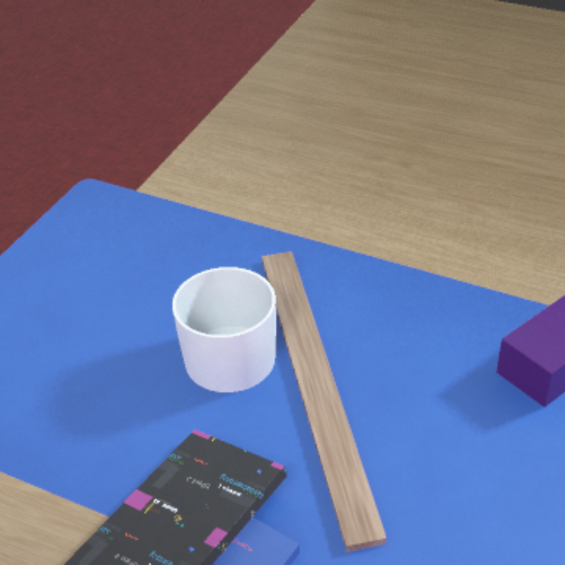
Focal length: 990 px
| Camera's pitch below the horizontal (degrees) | 42 |
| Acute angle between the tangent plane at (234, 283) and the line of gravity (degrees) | 2 |
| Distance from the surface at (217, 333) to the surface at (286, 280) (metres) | 0.078 |
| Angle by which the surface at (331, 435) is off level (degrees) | 0 |
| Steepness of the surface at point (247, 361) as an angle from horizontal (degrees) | 87 |
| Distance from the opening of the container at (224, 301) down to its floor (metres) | 0.057 |
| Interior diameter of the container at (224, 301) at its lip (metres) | 0.070 |
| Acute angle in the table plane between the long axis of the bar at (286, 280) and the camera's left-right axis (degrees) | 79 |
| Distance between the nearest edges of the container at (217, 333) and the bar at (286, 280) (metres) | 0.010 |
